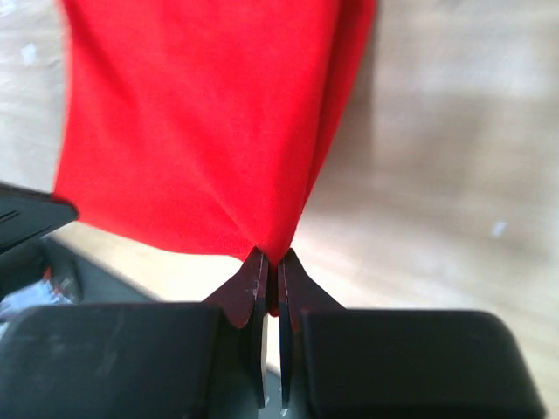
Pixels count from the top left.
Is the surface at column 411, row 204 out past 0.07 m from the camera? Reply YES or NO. YES.
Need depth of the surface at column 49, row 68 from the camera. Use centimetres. 32.2
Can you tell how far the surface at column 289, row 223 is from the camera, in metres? 0.136
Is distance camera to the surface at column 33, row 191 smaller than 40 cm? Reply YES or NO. YES.
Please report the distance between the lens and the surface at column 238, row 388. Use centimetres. 6.1
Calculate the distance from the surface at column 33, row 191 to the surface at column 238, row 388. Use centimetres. 27.1
